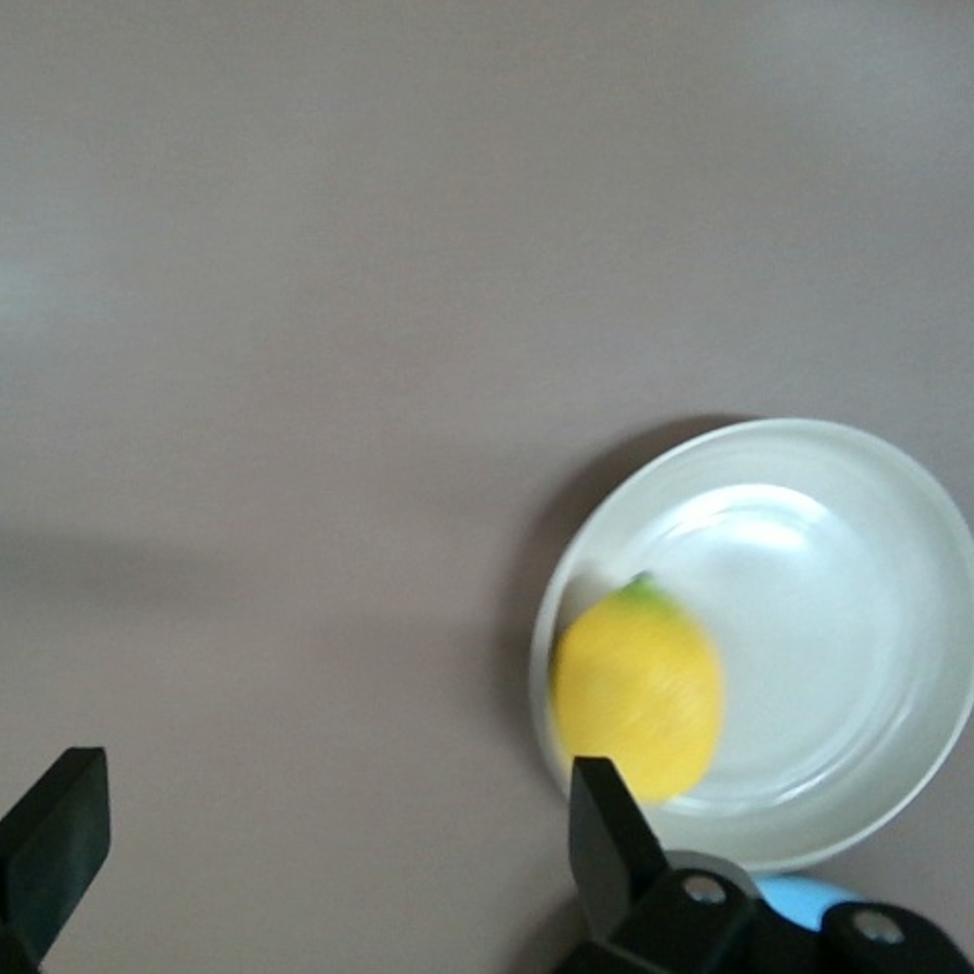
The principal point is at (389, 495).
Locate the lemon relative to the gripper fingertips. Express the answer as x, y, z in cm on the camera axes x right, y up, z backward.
10.8, -1.3, -14.3
